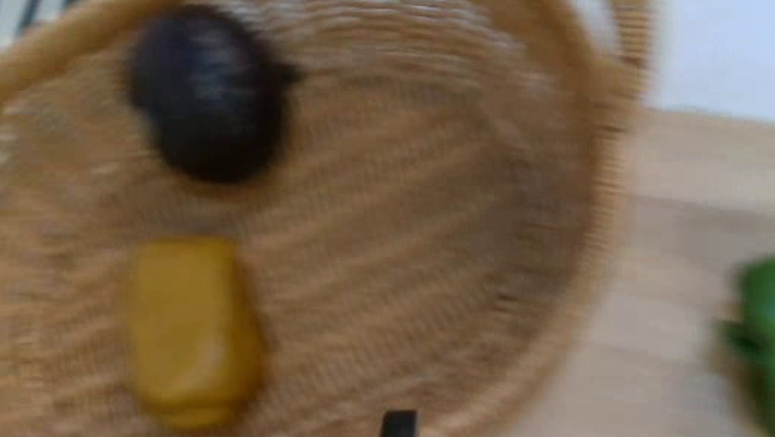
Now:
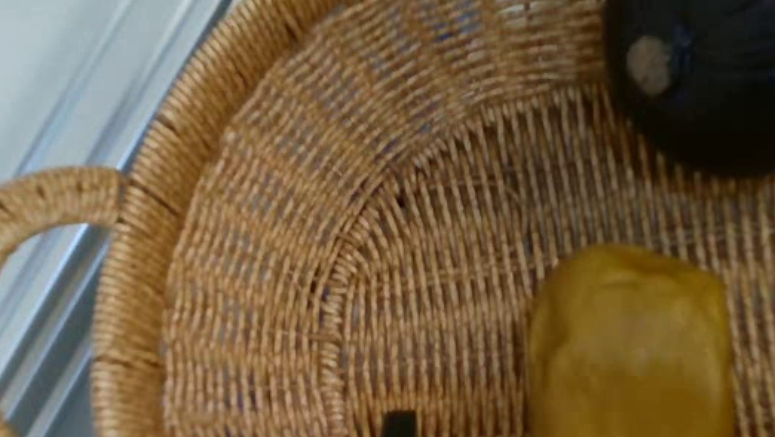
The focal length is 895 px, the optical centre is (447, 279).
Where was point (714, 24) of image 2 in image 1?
[174, 93]
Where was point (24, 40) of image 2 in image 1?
out of view
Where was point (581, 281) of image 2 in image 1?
[145, 260]
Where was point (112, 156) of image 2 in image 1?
out of view
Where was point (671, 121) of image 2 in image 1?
[180, 154]
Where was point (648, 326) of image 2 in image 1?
[182, 271]
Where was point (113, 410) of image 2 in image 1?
out of view
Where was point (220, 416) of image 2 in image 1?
out of view
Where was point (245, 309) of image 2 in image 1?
out of view
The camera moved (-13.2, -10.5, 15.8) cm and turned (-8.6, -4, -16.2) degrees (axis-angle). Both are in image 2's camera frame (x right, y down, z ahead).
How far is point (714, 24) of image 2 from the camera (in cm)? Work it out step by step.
Same point in image 1: (174, 93)
Lens distortion: small
Without the rotation = (174, 93) rotated by (8.6, 4, 16.2) degrees = (312, -110)
Shift in x = 312 - 714 = -402 px
Pixels from centre = 312 - 447 = -135 px
Depth = (focal length × move right - pixels from centre × move ahead) / shift = (895 × (-13.2) - (-135) × 15.8) / (-402) = (-11814 - (-2133)) / (-402) = -9681 / (-402) = 24.1 cm
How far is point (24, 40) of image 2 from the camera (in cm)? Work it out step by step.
Same point in image 1: out of view, so can't triangulate
Estimated depth ≈ 39.0 cm
